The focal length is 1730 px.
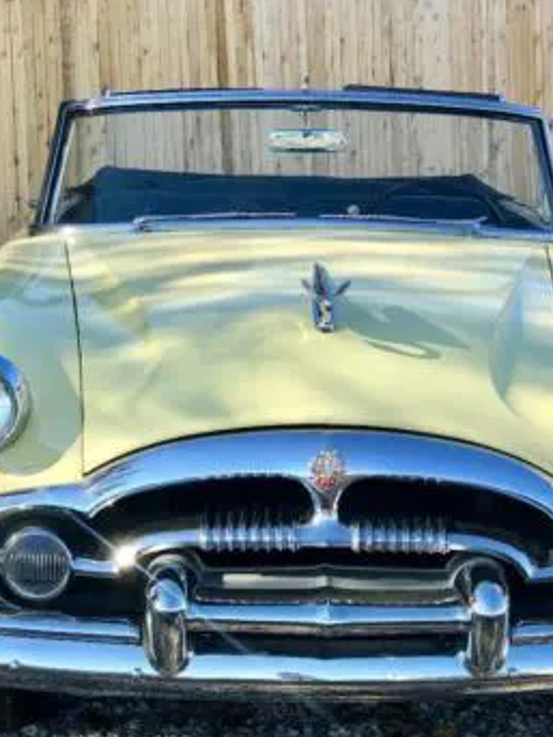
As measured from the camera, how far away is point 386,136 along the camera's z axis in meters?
5.50

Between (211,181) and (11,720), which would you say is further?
(211,181)

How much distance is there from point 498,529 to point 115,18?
7944 mm

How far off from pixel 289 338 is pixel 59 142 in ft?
6.11

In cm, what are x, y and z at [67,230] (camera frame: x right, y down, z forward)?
(-61, -40, 509)

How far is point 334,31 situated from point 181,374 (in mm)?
8884

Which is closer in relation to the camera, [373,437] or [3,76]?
[373,437]

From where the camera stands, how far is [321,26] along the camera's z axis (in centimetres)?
1224

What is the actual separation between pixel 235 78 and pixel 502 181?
21.1 ft

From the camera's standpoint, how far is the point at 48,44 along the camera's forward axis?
1074cm

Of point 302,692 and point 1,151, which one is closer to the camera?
point 302,692

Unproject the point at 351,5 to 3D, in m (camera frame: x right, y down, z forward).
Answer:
(0.54, -2.58, 12.37)

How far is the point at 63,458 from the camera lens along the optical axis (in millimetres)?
3675

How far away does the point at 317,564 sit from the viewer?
11.8 ft

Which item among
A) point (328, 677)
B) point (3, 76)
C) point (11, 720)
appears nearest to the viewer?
point (328, 677)

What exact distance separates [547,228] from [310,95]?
0.88 metres

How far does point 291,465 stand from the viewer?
353 centimetres

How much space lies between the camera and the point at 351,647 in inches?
141

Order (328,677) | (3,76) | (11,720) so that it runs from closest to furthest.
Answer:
(328,677)
(11,720)
(3,76)

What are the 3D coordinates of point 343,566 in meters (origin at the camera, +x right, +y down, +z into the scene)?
(0.14, 0.41, 3.61)

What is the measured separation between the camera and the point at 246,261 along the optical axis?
178 inches

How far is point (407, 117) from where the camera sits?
219 inches

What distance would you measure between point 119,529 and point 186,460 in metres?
0.24
